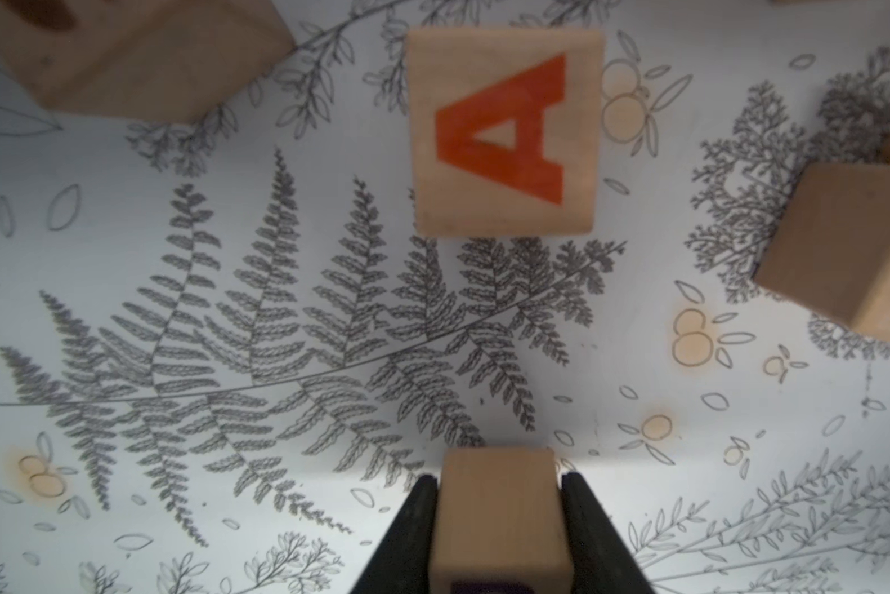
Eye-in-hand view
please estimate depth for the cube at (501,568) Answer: 7.5 cm or so.
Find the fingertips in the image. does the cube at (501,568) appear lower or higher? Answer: The cube at (501,568) is lower in the image.
